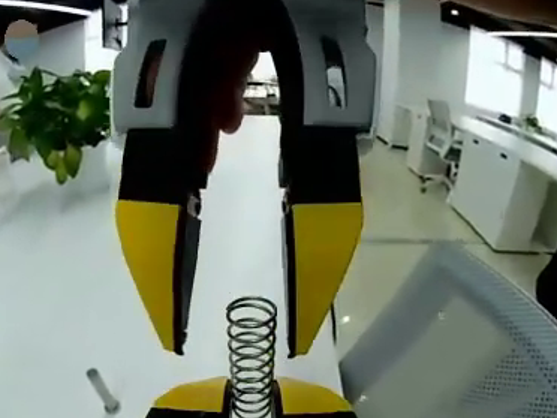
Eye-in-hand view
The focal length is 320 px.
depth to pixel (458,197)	245.3cm
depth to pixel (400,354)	25.8cm
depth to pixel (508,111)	455.3cm
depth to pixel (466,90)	451.3cm
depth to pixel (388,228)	225.0cm
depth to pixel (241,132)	134.2cm
